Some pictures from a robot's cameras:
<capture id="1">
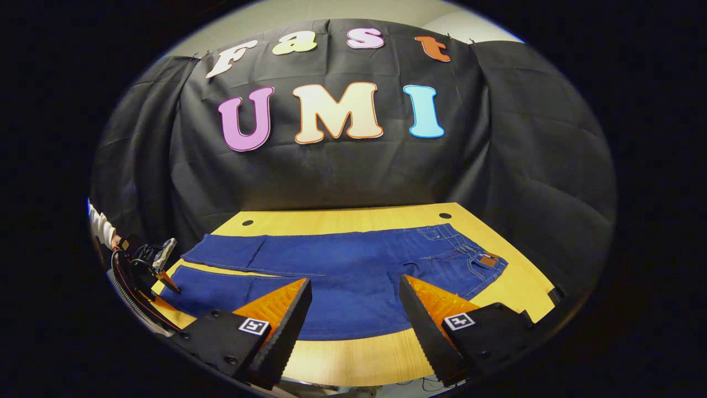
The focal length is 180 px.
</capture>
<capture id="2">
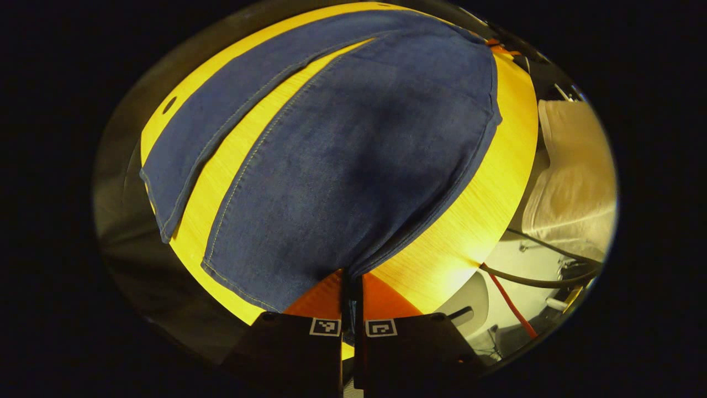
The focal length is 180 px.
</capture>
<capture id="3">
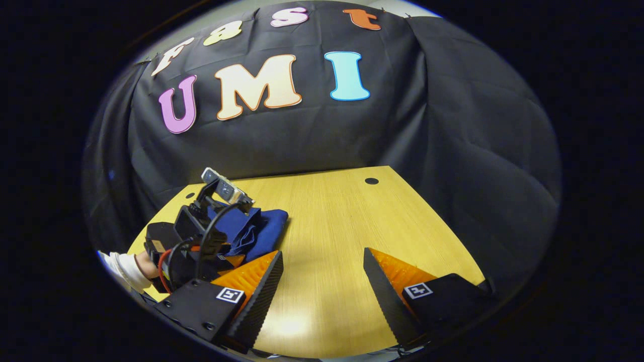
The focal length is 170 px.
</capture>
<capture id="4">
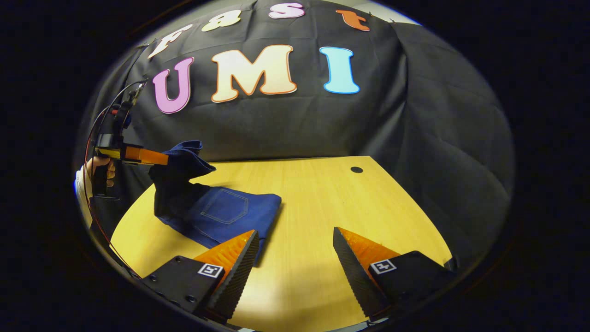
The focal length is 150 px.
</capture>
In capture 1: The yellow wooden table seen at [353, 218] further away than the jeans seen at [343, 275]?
yes
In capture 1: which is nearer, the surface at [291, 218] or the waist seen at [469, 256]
The waist seen at [469, 256] is the nearer one.
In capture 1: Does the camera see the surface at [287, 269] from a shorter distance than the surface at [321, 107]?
yes
